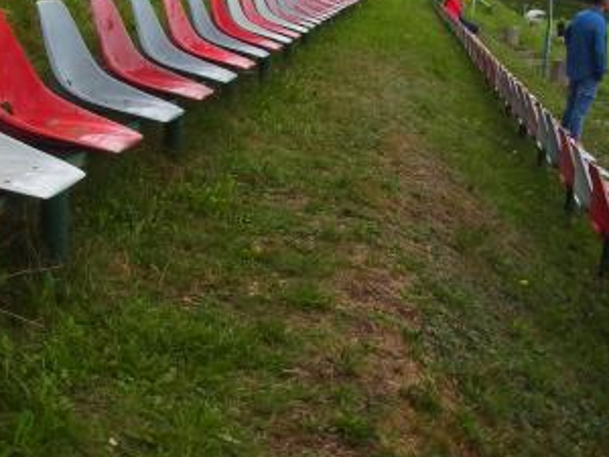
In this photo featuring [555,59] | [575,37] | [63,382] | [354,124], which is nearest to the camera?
[63,382]

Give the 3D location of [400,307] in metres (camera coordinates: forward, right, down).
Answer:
(3.52, 0.36, 0.30)

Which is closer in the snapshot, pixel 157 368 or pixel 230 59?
pixel 157 368

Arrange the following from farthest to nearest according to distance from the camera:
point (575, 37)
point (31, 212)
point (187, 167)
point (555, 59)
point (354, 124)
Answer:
point (555, 59) > point (575, 37) > point (354, 124) > point (187, 167) > point (31, 212)

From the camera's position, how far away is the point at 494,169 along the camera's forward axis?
22.5ft

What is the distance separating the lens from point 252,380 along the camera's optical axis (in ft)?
8.81

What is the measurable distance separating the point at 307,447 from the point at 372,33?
9788mm

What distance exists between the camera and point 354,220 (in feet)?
14.1

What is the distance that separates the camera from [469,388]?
10.3 ft

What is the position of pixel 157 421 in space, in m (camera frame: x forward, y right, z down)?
(2.36, -0.38, 0.50)

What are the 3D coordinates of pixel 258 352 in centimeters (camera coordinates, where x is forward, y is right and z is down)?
(282, -14, 38)

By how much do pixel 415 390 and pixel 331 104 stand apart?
12.9ft

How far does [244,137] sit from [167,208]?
1.38 metres

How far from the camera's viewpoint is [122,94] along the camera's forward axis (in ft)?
13.1

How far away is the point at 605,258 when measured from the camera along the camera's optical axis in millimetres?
5400

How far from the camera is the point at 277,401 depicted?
2599 millimetres

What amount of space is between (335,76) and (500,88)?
274 centimetres

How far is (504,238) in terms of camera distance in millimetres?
5248

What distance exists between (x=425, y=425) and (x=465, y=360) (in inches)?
25.6

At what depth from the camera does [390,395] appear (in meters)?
2.84

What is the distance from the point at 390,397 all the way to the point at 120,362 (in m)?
0.83

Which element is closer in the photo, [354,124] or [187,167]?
[187,167]

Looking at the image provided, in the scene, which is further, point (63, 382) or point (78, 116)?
point (78, 116)
